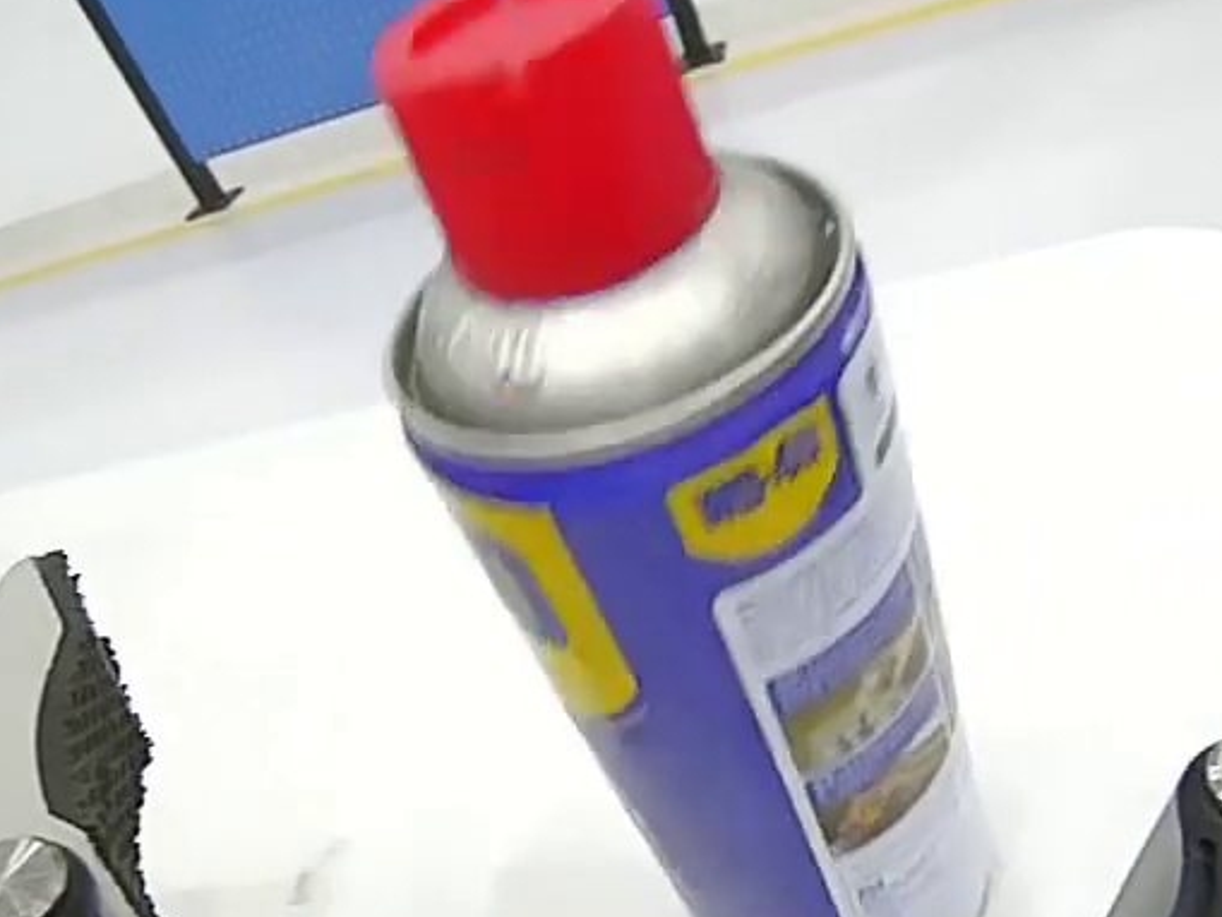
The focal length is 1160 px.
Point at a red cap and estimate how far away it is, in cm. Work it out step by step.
Pixel: (555, 145)
Edges: (421, 183), (677, 74)
Size in the image = sqrt((677 - 421)^2 + (183 - 74)^2) = 278 px
True size ≈ 3.3 cm
Distance = focal length * true size / size in the image = 1160 * 3.3 / 278 = 13.8 cm
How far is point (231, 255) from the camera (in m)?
2.908
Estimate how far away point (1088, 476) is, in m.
0.324
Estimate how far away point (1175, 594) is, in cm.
28.2
